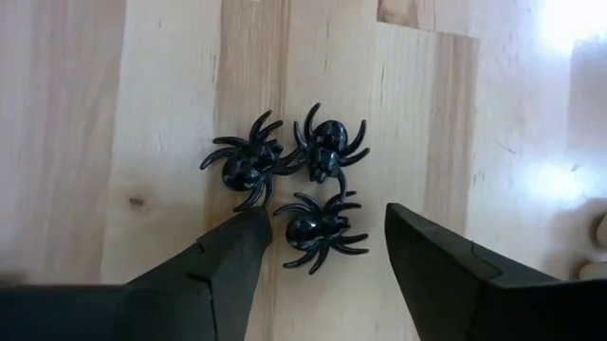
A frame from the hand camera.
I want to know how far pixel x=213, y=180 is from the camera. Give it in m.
0.098

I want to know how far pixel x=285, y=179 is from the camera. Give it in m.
0.103

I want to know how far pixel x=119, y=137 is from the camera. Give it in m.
0.092

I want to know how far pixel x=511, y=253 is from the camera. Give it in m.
0.122

